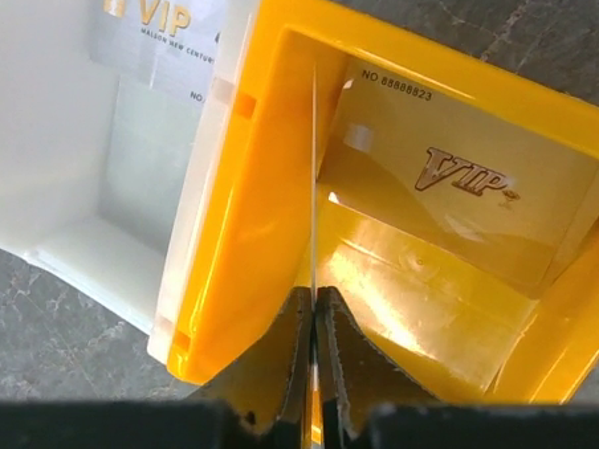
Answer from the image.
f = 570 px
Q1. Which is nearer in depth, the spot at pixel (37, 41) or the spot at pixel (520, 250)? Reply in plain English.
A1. The spot at pixel (520, 250) is closer.

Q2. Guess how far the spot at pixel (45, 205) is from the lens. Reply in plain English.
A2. Maybe 28.1 cm.

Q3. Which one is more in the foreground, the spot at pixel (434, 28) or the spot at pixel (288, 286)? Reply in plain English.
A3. The spot at pixel (434, 28).

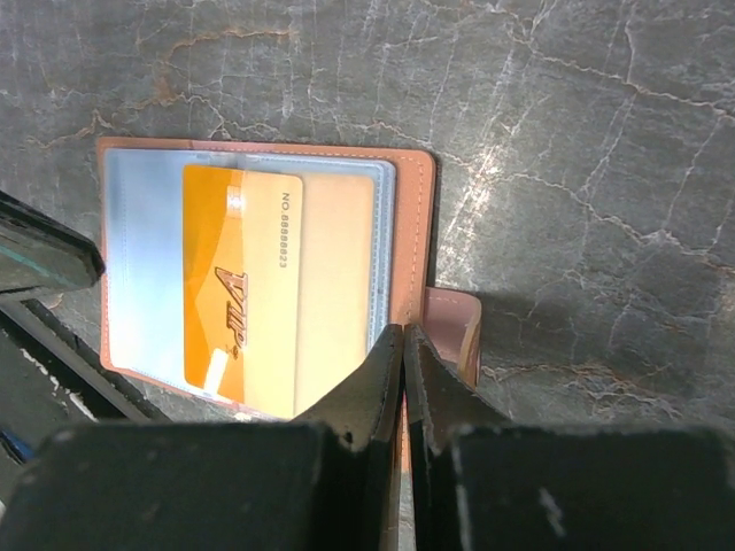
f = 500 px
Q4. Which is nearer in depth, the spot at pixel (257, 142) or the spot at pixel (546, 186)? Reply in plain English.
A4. The spot at pixel (546, 186) is closer.

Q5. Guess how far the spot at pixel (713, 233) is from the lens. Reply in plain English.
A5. Maybe 11.0 cm.

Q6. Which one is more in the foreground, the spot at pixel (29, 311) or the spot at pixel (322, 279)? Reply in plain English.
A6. The spot at pixel (322, 279).

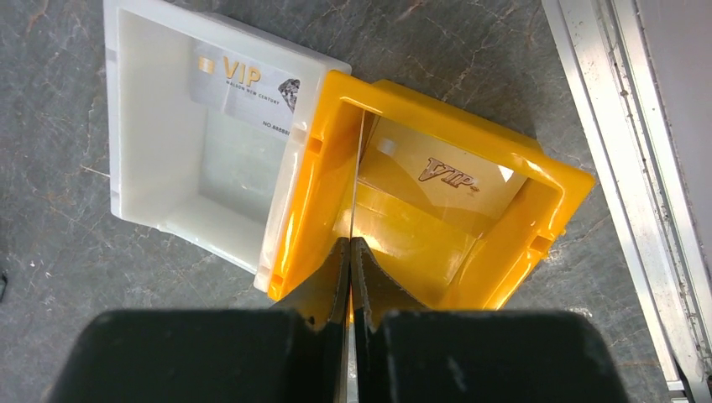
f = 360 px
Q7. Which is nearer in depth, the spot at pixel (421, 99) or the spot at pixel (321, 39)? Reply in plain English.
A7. The spot at pixel (421, 99) is closer.

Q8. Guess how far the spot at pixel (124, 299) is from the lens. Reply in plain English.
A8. Maybe 42.1 cm.

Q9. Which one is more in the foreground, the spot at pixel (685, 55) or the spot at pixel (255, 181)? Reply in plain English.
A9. The spot at pixel (685, 55).

